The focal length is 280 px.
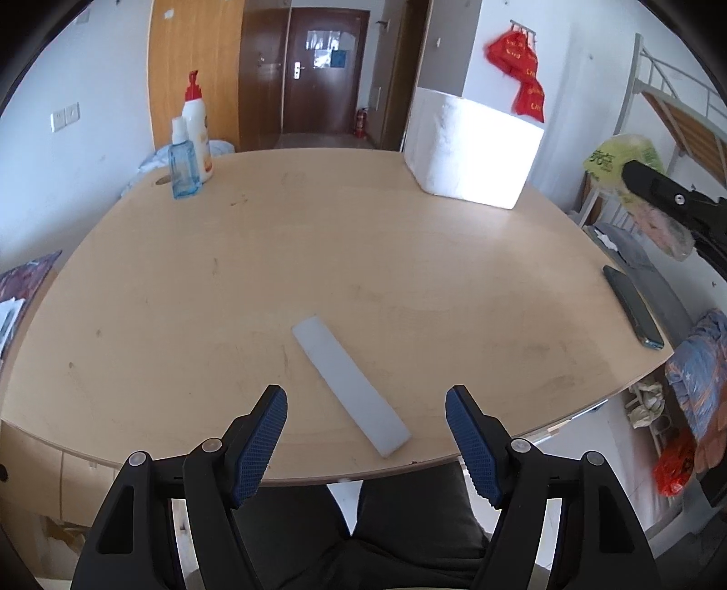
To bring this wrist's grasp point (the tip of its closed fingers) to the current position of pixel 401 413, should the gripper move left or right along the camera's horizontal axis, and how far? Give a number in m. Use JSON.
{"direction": "right", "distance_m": 0.023}

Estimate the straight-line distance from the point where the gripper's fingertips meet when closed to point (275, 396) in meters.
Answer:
0.046

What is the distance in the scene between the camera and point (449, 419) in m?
0.104

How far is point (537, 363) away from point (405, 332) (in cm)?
12.2

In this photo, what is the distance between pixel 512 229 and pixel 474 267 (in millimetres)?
154

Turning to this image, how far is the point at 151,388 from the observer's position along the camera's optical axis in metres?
0.151

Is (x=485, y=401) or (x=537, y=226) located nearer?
(x=485, y=401)

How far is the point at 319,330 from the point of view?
0.204 meters

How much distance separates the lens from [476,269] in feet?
0.921

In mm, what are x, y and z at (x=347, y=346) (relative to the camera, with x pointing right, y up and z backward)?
(-13, -22, -198)

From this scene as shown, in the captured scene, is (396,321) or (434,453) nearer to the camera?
(434,453)

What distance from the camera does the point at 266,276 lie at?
23.6 centimetres

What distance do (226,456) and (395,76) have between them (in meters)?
3.182

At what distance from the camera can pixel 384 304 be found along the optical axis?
0.753 ft

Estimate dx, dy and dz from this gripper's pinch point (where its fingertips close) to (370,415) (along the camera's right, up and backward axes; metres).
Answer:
(0.003, -0.027, -0.035)

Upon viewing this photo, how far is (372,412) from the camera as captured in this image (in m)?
0.167

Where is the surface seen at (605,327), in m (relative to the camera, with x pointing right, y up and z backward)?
(0.301, -0.015, -0.253)

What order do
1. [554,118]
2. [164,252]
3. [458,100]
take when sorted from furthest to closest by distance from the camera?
[554,118] > [458,100] > [164,252]

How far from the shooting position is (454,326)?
223mm

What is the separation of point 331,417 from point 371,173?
40.4 cm

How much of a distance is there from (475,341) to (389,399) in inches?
3.58

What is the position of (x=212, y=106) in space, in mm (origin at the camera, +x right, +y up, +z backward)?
(-863, 1184, -1065)

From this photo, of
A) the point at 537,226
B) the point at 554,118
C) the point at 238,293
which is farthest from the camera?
the point at 554,118

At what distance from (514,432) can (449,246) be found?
0.698 feet

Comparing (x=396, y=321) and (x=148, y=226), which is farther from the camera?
(x=148, y=226)

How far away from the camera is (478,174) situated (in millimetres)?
363

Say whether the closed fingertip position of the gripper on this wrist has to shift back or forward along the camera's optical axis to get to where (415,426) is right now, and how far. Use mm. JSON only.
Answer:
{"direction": "forward", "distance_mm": 33}
